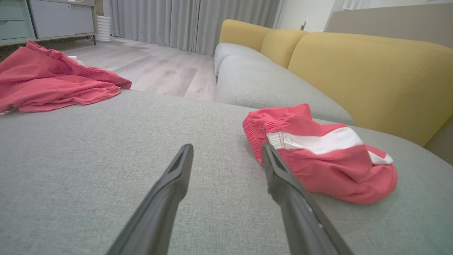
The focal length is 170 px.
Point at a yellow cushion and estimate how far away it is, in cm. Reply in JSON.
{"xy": [384, 75], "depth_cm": 67.1}
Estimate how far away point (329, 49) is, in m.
1.053
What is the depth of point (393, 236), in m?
0.198
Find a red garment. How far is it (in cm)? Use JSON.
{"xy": [342, 168], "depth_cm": 18.8}
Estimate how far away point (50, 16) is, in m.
1.575
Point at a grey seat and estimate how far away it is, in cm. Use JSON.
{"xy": [87, 154], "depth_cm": 21.3}
